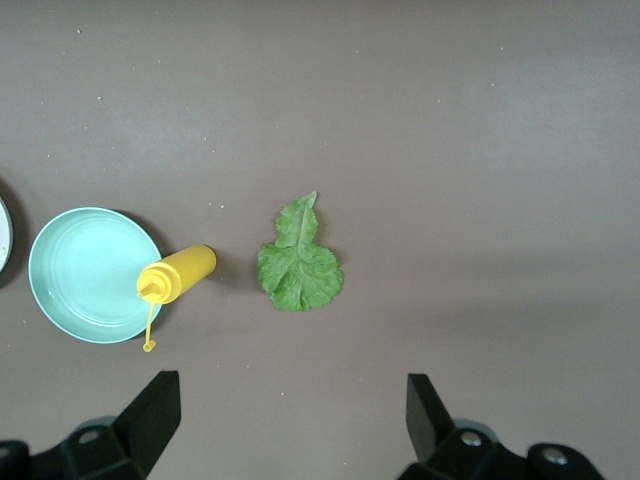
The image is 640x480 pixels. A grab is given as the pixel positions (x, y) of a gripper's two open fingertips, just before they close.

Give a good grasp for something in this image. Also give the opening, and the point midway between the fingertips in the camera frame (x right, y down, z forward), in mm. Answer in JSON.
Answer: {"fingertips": [[151, 253], [183, 304]], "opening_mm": 67, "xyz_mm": [-175, 42, 436]}

